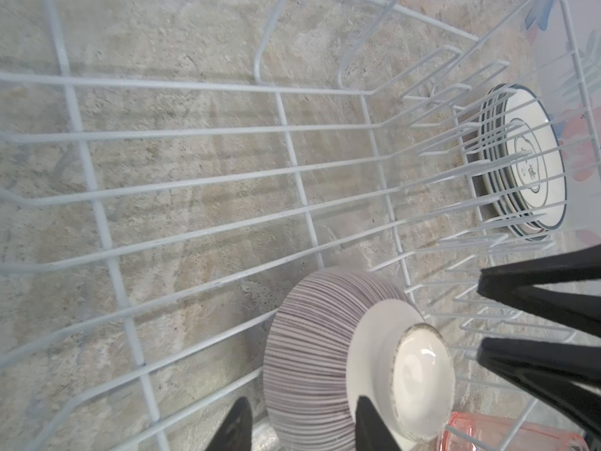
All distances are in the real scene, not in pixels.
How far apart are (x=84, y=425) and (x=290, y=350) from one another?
10.0 centimetres

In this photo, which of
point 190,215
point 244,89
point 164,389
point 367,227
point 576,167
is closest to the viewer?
point 164,389

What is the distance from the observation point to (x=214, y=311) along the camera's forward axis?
0.17m

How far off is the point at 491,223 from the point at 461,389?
7.36 inches

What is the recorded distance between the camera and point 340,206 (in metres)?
0.24

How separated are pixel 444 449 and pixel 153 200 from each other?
1.003 ft

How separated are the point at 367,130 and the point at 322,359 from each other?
206 millimetres

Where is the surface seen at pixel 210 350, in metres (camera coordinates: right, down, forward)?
(-0.052, 0.069, 0.168)

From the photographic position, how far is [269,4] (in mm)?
238

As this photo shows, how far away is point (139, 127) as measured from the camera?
0.17m

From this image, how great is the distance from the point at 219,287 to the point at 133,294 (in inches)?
1.79

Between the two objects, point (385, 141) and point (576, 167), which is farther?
point (576, 167)

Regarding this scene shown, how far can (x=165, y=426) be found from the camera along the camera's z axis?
0.486 ft

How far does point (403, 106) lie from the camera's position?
31.4 centimetres

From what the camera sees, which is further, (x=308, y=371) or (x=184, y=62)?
(x=184, y=62)

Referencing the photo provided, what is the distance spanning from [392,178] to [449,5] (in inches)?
11.43

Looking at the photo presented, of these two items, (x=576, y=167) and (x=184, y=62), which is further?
(x=576, y=167)

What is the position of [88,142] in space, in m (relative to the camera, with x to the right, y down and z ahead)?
(-0.109, -0.039, 0.155)

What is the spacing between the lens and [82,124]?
0.15 m

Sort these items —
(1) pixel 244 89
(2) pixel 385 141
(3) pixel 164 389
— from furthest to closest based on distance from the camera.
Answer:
(2) pixel 385 141 → (1) pixel 244 89 → (3) pixel 164 389

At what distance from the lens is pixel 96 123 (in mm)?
159

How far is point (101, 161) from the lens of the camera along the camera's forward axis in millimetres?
156

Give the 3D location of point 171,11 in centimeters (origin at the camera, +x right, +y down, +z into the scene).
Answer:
(-8.0, -12.4, 19.3)
